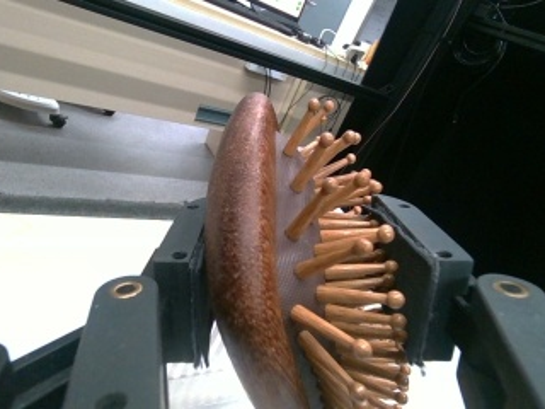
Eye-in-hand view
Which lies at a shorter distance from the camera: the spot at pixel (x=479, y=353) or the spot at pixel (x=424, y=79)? The spot at pixel (x=479, y=353)
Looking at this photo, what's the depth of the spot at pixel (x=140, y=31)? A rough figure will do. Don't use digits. One hundred thirteen centimetres
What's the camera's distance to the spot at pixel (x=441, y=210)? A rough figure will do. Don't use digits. One hundred forty centimetres
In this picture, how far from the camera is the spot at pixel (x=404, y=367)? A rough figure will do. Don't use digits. Eight centimetres
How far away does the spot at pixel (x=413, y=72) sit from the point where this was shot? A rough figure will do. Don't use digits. One hundred twenty-seven centimetres
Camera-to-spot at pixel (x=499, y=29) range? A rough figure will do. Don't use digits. One hundred sixteen centimetres
